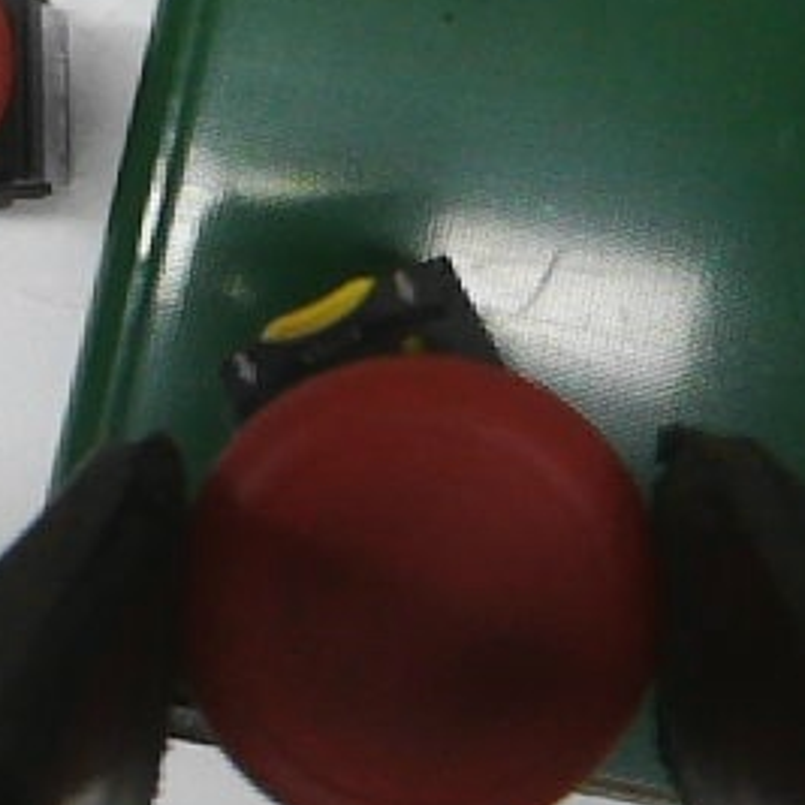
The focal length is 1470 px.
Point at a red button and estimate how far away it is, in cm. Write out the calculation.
Pixel: (423, 613)
Edge pixels: (191, 599), (652, 599)
Size in pixels = 652 - 191 = 461 px
Real size ~ 3.7 cm
Distance from the camera = focal length * real size / size in pixels = 1470 * 3.7 / 461 = 11.8 cm
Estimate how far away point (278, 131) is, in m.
0.218
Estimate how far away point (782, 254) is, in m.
0.221
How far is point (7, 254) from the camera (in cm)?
28.2
